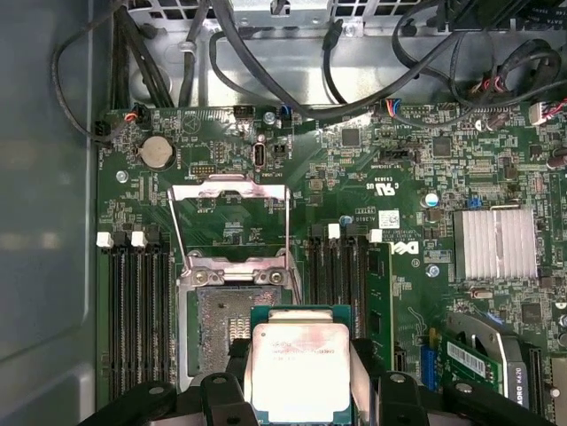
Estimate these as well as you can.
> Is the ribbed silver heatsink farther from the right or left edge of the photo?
left
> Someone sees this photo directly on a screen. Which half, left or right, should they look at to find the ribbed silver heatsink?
right
